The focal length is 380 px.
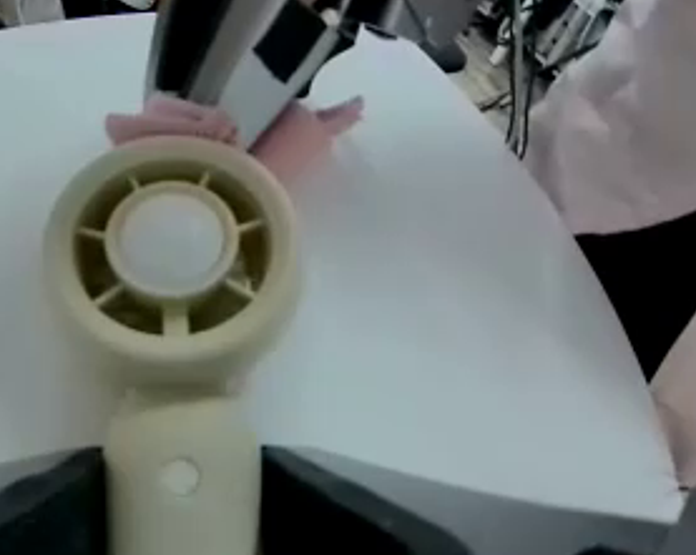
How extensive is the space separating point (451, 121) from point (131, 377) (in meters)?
0.265

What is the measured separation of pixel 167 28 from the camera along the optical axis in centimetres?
12.6

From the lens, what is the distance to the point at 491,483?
15.0 cm

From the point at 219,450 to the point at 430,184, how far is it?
0.184 meters

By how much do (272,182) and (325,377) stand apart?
2.95 inches

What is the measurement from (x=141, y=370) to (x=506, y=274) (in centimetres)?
19.0

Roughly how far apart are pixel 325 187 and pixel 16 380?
0.157 metres

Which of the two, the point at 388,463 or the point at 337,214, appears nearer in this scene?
the point at 388,463

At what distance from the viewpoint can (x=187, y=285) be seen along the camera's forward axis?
3.12 inches

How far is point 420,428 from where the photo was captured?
0.147 m

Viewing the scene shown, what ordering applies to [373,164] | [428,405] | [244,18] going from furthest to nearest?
1. [373,164]
2. [428,405]
3. [244,18]

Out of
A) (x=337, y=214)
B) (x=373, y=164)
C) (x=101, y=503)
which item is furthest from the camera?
(x=373, y=164)

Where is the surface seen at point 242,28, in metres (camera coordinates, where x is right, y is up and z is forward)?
(-0.027, 0.077, 0.102)

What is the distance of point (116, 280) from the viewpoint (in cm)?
7.9

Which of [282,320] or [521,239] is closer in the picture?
[282,320]

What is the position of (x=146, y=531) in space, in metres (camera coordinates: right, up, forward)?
(-0.040, -0.060, 0.069)

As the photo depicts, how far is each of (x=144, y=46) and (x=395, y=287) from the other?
0.669ft

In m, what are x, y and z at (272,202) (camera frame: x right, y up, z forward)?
(-0.018, 0.019, 0.094)

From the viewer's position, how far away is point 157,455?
7.4 centimetres

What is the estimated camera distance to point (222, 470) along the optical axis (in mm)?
80

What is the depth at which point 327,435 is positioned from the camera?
0.129 metres

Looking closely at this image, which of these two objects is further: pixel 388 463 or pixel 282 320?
pixel 388 463

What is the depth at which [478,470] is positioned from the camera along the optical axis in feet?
0.492
